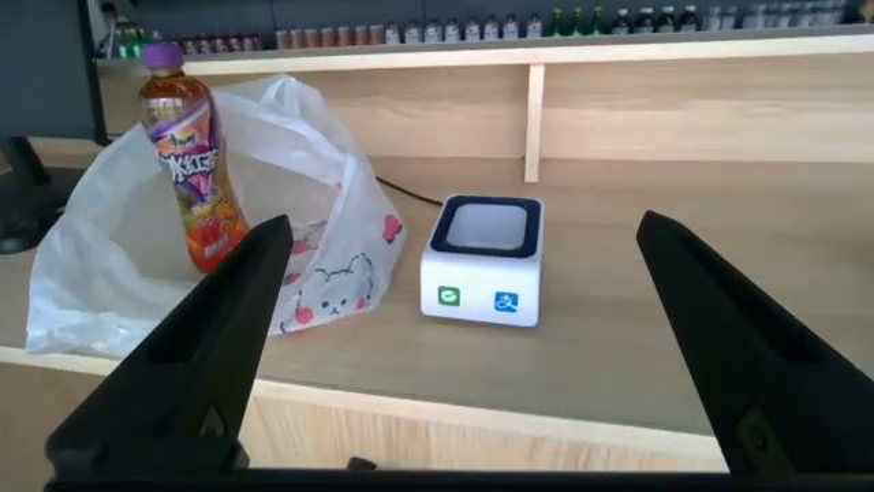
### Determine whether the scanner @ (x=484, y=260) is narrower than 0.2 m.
Yep.

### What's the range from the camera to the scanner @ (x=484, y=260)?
Around 351 mm.

